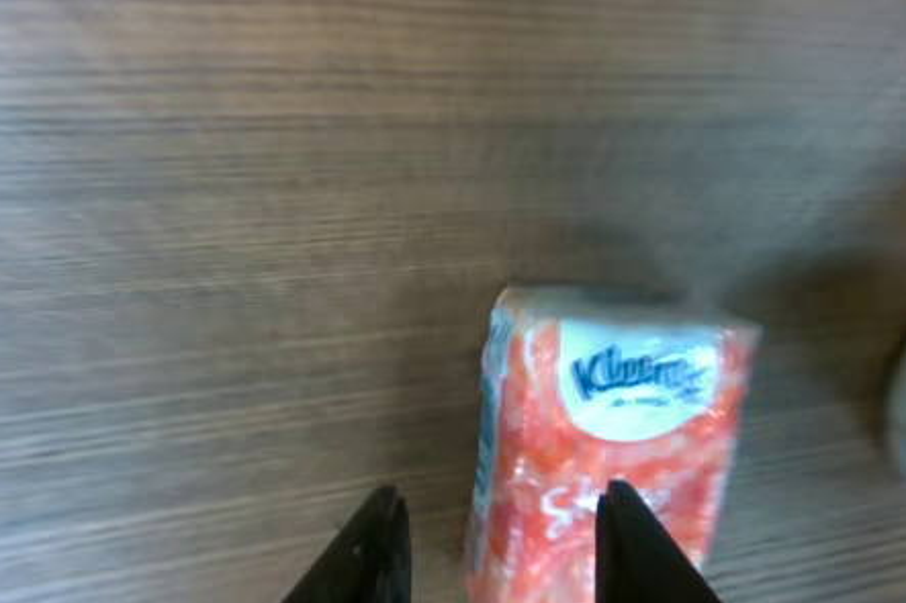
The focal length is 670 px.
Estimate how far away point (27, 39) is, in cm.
11.2
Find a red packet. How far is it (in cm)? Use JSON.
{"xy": [614, 383], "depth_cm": 13.0}
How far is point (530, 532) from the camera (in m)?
0.132
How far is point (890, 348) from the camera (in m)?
0.190
